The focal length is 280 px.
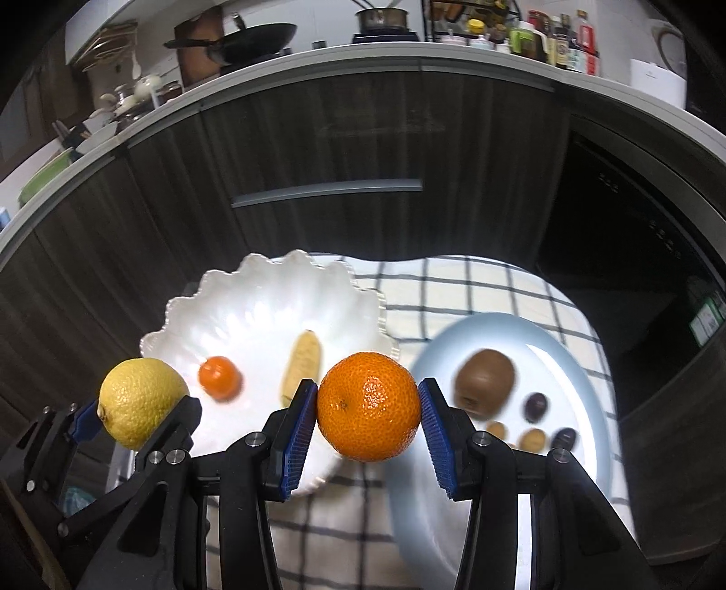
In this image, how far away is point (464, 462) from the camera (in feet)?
0.21

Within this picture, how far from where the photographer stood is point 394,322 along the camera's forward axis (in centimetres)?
33.6

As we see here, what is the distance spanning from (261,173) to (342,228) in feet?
1.01

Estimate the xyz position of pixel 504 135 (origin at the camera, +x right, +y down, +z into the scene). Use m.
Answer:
(0.362, -0.467, 0.569)

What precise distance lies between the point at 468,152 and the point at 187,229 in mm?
975

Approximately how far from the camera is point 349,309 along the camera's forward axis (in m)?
0.31

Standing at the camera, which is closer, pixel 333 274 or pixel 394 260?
pixel 333 274

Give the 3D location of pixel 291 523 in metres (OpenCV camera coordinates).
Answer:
(-0.069, 0.193, 0.194)

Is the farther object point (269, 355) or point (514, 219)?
point (514, 219)

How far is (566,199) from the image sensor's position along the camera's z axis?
578 mm

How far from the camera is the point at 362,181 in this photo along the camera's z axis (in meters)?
0.73

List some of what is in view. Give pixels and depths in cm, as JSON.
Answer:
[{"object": "small orange fruit", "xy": [220, 376], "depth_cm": 25.6}, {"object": "bowl", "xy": [254, 313], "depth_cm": 34.5}, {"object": "pale blue plate", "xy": [558, 359], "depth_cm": 25.6}, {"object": "lemon", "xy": [140, 402], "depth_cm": 9.5}, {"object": "small banana", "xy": [302, 365], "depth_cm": 26.8}, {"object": "white checked cloth", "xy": [476, 291], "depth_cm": 35.6}]

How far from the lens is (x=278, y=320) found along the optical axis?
343 mm

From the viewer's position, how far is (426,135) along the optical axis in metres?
0.60

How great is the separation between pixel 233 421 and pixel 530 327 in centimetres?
34.5

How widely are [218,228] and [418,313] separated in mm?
835

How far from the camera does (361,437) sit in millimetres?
100

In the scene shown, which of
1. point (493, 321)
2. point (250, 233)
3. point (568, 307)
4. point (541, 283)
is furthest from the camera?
point (250, 233)
